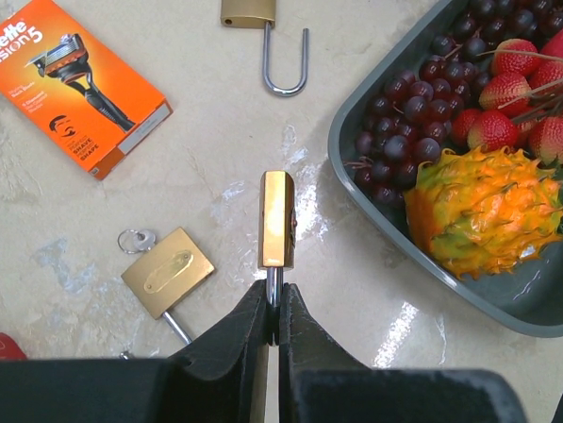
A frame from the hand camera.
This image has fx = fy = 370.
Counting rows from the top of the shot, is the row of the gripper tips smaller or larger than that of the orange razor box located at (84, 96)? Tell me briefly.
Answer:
The row number is larger for the gripper tips.
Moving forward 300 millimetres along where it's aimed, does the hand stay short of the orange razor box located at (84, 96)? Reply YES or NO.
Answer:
NO
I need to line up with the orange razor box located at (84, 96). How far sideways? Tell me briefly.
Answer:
189 millimetres left or so.
